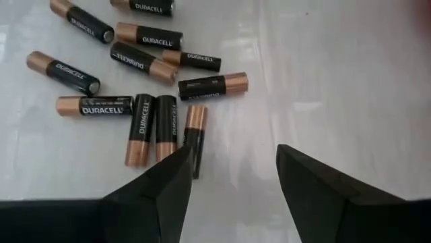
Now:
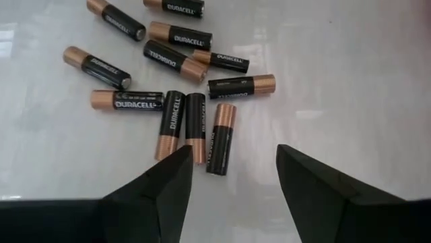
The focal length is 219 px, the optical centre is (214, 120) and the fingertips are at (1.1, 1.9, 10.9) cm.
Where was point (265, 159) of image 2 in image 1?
[237, 161]
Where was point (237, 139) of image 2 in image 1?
[210, 141]
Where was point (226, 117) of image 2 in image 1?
[197, 119]
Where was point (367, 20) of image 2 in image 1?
[346, 11]
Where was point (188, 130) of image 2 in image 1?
[158, 134]
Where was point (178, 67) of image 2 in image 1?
[147, 69]
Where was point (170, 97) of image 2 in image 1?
[139, 101]
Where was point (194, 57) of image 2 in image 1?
[163, 58]
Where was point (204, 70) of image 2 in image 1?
[174, 71]
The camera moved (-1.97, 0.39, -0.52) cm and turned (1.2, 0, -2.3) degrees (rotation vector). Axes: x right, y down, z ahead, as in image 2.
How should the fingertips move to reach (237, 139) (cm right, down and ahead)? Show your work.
Match in image 1: (210, 141)
Lens distortion: small
Corrected for the turn = (210, 141) rotated by (-1.2, 0, 2.3) degrees = (209, 145)
Disparity in x = 209 - 237 = -28 px
Pixels from centre = 209 - 214 = -5 px
Depth = (focal length * move right - pixels from centre * move ahead) / disparity = (219 * (-1.97) - (-5) * (-0.52)) / (-28) = (-431.43 - 2.6) / (-28) = -434.03 / (-28) = 15.5 cm
Right of the camera = (x - centre x) * depth / focal length = (237 - 214) * 15.5 / 219 = 1.6 cm
Down from the camera = (y - centre y) * depth / focal length = (139 - 120) * 15.5 / 219 = 1.3 cm
From the fingertips = (right, down, depth) - fingertips = (1.6, 1.3, 15.5) - (1.1, 1.9, 10.9) = (0.5, -0.6, 4.6) cm
Would the fingertips close on that exact spot? no
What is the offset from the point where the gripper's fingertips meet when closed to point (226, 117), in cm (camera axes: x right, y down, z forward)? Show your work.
Match in image 1: (197, 119)
Lens distortion: small
Corrected for the turn = (197, 119) rotated by (-1.2, 0, 2.3) degrees = (197, 123)
Disparity in x = 197 - 226 = -29 px
Pixels from centre = 197 - 214 = -17 px
Depth = (focal length * move right - pixels from centre * move ahead) / disparity = (219 * (-1.97) - (-17) * (-0.52)) / (-29) = (-431.43 - 8.84) / (-29) = -440.27 / (-29) = 15.2 cm
Right of the camera = (x - centre x) * depth / focal length = (226 - 214) * 15.2 / 219 = 0.8 cm
Down from the camera = (y - centre y) * depth / focal length = (117 - 120) * 15.2 / 219 = -0.2 cm
From the fingertips = (right, down, depth) - fingertips = (0.8, -0.2, 15.2) - (1.1, 1.9, 10.9) = (-0.3, -2.1, 4.3) cm
Would the fingertips close on that exact spot? no
